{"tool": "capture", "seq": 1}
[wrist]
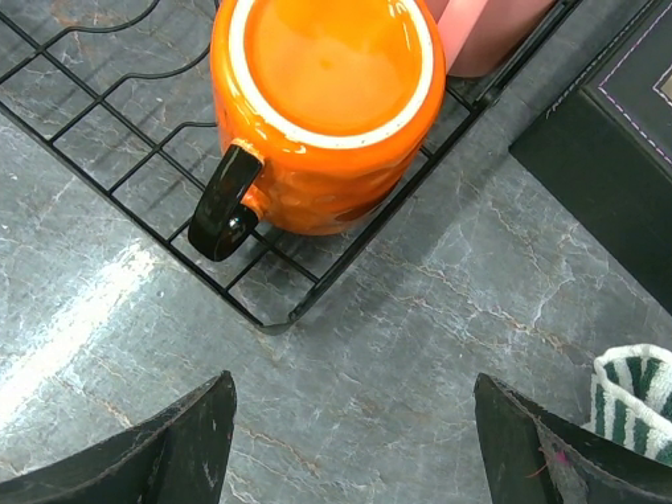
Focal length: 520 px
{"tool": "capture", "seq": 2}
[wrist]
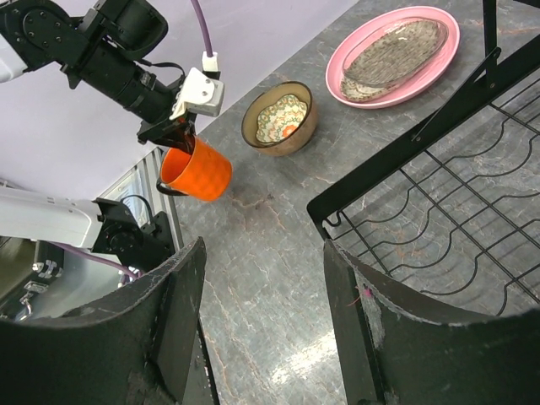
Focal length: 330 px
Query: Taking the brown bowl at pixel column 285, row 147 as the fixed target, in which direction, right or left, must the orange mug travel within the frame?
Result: right
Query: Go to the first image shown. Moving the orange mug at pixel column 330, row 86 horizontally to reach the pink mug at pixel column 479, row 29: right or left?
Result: right
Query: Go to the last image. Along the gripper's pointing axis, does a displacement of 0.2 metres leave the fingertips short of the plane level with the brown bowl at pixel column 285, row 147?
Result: yes
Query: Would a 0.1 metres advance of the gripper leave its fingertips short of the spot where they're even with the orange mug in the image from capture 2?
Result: yes
